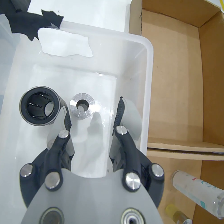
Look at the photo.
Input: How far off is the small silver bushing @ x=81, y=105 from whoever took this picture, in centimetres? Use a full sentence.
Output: Relative to the camera, the small silver bushing @ x=81, y=105 sits at a depth of 17.2 cm.
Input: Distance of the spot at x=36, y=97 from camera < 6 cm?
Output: No.
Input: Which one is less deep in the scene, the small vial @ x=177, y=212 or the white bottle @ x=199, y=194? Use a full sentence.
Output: Of the small vial @ x=177, y=212 and the white bottle @ x=199, y=194, the shallower in depth is the white bottle.
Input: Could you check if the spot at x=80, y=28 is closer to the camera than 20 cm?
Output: Yes.
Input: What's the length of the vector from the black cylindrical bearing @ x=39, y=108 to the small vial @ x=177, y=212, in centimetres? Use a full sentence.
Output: The black cylindrical bearing @ x=39, y=108 and the small vial @ x=177, y=212 are 32.7 cm apart.
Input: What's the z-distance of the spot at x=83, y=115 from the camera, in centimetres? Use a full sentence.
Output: From where the picture was taken, the spot at x=83, y=115 is about 15.4 cm away.
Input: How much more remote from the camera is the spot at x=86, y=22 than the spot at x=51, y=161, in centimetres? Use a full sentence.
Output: How much farther the spot at x=86, y=22 is than the spot at x=51, y=161 from the camera: 15.1 cm.
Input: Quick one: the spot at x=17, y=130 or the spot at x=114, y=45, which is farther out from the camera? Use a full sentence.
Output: In terms of distance to the camera, between the spot at x=114, y=45 and the spot at x=17, y=130 the larger belongs to the spot at x=17, y=130.
